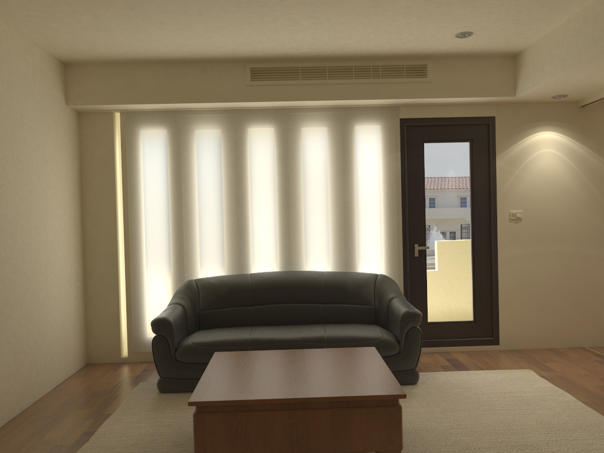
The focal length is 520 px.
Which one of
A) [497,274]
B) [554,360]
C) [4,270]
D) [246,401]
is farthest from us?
[497,274]

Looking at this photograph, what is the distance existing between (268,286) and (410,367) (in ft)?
4.98

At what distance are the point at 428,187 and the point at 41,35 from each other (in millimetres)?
3867

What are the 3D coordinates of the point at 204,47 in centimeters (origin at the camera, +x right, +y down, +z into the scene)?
(-87, -160, 467)

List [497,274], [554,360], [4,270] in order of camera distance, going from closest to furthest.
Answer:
[4,270] < [554,360] < [497,274]

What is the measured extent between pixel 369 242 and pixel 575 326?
7.81ft

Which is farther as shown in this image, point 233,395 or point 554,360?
point 554,360

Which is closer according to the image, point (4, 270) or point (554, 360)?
point (4, 270)

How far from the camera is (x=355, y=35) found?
14.6 ft

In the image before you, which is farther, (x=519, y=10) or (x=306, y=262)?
(x=306, y=262)

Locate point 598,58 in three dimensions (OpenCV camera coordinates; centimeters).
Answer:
(224, -127, 395)

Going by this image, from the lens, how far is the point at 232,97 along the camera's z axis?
16.8ft

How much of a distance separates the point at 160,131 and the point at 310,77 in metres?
1.64

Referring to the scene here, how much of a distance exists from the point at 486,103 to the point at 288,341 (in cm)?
320

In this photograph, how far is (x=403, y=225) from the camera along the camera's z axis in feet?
18.0

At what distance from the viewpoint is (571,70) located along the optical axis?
4262 millimetres

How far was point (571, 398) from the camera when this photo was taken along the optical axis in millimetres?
4057

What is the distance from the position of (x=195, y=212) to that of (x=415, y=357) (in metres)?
2.60

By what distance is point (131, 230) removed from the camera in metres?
5.39

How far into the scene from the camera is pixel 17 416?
13.1 ft

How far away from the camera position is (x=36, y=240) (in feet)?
14.5

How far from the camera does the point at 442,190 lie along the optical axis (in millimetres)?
5548

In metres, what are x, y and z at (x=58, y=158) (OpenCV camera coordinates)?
(-2.27, -0.63, 4.86)
